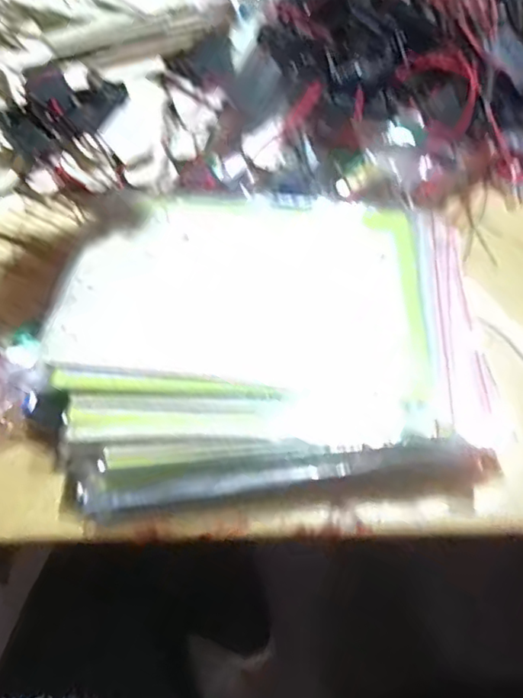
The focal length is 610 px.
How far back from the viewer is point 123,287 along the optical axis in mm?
378

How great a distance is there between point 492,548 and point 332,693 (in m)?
0.328

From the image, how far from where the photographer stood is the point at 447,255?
15.74 inches

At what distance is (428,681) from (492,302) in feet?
2.332

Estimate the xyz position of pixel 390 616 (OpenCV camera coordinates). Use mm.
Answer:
(200, 415, 967)

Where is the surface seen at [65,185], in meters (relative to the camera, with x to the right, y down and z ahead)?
(-0.152, -0.127, 0.468)

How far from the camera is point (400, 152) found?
461mm

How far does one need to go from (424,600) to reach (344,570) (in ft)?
0.463

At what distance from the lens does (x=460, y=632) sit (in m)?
0.931

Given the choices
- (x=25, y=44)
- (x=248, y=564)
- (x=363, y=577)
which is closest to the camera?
(x=25, y=44)

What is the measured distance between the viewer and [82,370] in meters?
0.348

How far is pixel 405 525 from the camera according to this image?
0.363 metres

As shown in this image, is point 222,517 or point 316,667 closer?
point 222,517

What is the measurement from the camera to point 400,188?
468mm

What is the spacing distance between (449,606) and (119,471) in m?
0.780

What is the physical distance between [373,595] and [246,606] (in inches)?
8.73

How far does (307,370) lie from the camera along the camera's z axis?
0.357 metres

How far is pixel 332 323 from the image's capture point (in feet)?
1.216

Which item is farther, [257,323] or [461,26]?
[461,26]

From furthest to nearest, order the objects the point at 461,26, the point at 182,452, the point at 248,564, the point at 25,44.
1. the point at 248,564
2. the point at 25,44
3. the point at 461,26
4. the point at 182,452

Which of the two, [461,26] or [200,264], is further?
[461,26]

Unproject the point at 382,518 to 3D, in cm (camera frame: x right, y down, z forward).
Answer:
(7.1, 9.9, 36.4)

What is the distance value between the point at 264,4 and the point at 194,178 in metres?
0.235
